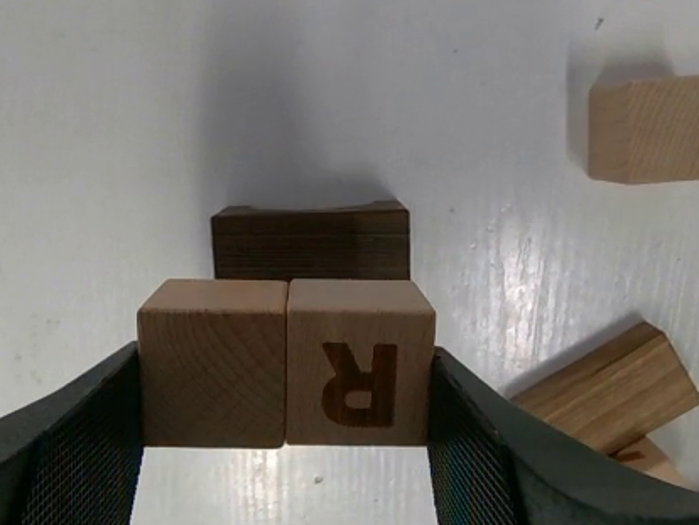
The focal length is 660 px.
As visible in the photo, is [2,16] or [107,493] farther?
[2,16]

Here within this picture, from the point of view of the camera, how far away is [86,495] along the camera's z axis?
10.2 cm

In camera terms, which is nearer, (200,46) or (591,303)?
(200,46)

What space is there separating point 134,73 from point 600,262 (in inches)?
6.65

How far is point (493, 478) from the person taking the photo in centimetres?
8.9

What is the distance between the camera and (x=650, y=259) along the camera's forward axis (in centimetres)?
23.1

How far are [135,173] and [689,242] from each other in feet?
0.62

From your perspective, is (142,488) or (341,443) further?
(142,488)

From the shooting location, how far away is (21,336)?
0.757 feet

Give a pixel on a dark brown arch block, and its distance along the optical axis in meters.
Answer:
(309, 242), 0.198 meters

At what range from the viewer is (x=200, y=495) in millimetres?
244

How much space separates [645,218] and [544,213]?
0.113ft

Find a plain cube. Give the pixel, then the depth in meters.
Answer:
[213, 363], 0.134 meters

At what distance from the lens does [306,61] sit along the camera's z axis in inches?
8.47

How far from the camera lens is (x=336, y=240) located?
7.80 inches

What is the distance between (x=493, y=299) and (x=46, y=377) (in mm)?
163

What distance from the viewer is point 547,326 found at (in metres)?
0.23

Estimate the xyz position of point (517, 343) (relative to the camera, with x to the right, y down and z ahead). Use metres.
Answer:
(0.059, 0.029, 0.235)

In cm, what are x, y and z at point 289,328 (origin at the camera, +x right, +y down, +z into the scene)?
(-1.2, 1.3, 13.3)
